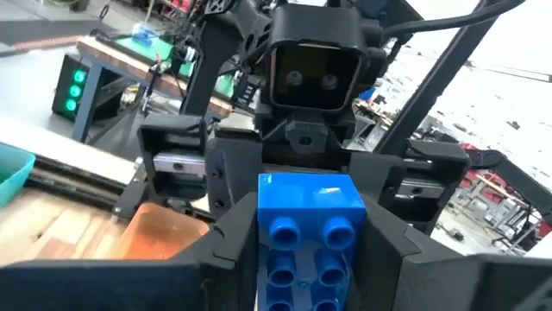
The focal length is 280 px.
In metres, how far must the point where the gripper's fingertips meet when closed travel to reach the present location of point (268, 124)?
0.07

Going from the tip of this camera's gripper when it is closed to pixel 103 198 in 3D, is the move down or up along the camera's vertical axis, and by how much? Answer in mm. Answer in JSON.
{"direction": "down", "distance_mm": 57}

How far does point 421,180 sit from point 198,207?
0.47 metres

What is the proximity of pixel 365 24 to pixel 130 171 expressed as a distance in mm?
638

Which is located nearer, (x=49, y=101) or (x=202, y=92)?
(x=202, y=92)

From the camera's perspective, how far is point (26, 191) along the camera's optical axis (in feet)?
1.55

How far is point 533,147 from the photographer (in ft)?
12.90

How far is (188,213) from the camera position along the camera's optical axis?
554 millimetres

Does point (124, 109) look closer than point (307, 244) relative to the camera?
No

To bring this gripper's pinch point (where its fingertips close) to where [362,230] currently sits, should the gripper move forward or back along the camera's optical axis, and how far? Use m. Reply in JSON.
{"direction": "back", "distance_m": 0.025}

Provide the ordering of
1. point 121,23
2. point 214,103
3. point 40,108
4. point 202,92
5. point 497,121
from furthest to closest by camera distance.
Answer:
point 121,23 → point 497,121 → point 40,108 → point 214,103 → point 202,92

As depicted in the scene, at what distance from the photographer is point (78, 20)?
4579 millimetres

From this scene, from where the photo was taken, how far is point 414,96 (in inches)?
19.66

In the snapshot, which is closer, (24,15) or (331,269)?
(331,269)

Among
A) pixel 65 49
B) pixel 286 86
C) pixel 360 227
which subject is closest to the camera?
pixel 360 227

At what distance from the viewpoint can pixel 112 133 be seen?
193.8cm

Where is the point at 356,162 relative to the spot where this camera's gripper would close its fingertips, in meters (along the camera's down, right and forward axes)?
(-0.016, 0.039, 0.065)

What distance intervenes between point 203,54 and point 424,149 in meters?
0.37

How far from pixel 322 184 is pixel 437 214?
12.6 centimetres

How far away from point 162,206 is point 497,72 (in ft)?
16.95

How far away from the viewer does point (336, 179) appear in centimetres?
10.0

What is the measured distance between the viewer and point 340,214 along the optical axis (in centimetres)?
8.7

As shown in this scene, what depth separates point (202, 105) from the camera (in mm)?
476

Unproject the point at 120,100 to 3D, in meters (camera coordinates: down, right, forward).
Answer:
(-0.493, -1.358, 2.393)

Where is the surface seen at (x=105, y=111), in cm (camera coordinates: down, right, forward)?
(-35.2, -129.3, 208.2)

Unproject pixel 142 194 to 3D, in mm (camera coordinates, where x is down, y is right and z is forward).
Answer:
(73, -269, 553)

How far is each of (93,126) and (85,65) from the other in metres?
0.52
